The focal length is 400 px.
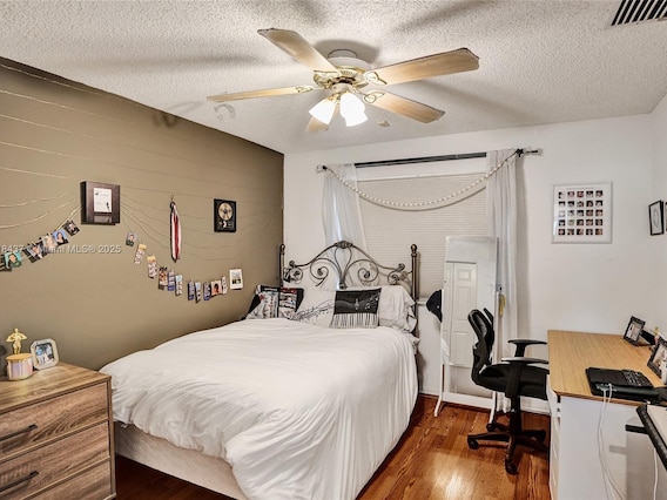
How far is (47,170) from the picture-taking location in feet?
7.92

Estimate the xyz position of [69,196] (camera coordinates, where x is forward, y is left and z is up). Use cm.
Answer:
(252, 161, 33)

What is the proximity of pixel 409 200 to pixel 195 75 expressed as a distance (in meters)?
2.17

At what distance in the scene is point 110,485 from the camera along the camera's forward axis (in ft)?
7.03

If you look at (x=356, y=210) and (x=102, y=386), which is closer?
(x=102, y=386)

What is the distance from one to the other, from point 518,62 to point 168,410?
2.61 m

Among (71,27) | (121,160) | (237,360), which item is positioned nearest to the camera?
(71,27)

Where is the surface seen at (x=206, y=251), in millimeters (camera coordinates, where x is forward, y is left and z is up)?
(3509, 1093, -15)

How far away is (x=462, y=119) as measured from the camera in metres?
3.19

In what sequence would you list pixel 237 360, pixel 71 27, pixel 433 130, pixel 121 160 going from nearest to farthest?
pixel 71 27 → pixel 237 360 → pixel 121 160 → pixel 433 130

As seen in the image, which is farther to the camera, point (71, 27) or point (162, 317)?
point (162, 317)

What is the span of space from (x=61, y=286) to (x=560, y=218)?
142 inches

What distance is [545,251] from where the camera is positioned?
10.8 ft

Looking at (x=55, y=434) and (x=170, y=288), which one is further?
(x=170, y=288)

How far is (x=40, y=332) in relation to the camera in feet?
7.76

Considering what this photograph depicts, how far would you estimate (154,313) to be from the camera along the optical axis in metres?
3.06

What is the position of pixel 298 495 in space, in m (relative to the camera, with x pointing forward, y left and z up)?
(1.84, 0.16, -1.12)

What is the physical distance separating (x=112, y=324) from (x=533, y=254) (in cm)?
326

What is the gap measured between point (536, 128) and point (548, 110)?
38 centimetres

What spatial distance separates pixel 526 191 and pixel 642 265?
3.34 feet

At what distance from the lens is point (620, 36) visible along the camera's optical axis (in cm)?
187

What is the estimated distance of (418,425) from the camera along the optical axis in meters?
3.17

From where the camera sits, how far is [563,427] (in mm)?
1855
